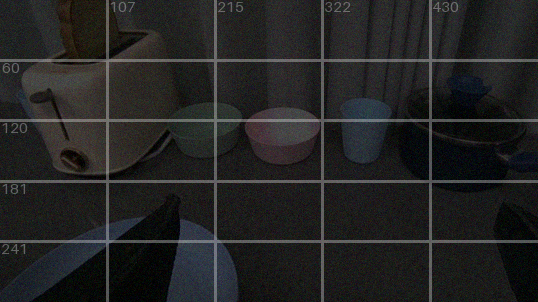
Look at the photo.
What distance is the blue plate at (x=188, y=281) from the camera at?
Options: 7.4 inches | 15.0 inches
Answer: 15.0 inches
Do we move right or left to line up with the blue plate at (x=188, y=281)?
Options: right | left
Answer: left
